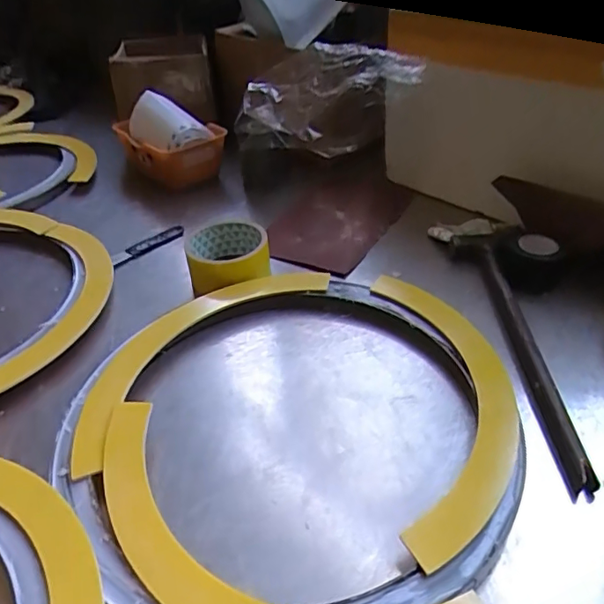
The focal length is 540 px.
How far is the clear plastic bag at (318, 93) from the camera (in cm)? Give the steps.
Edge pixels: (240, 149), (424, 63)
True size ≈ 24.7 cm
Size in pixels = √((424 - 240)² + (149 - 63)²) = 203 px
Distance from the camera = focal length × true size / size in pixels = 540 × 24.7 / 203 = 65.7 cm
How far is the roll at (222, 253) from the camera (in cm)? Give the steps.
Edge pixels: (187, 265), (268, 240)
True size ≈ 8.9 cm
Size in pixels = √((268 - 187)² + (265 - 240)²) = 85 px
Distance from the camera = focal length × true size / size in pixels = 540 × 8.9 / 85 = 56.5 cm
